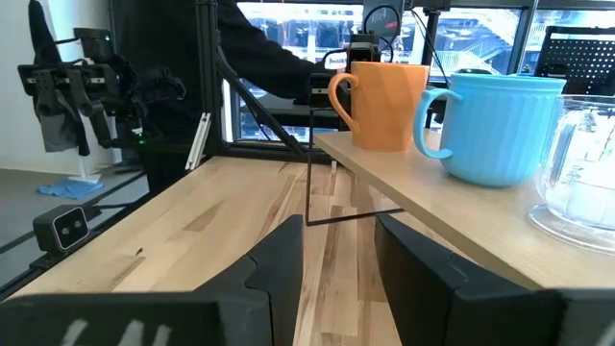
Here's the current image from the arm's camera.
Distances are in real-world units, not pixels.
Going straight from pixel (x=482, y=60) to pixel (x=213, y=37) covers 377 centimeters.
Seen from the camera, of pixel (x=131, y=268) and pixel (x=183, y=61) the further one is pixel (x=183, y=61).
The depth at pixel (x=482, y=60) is 361 centimeters.
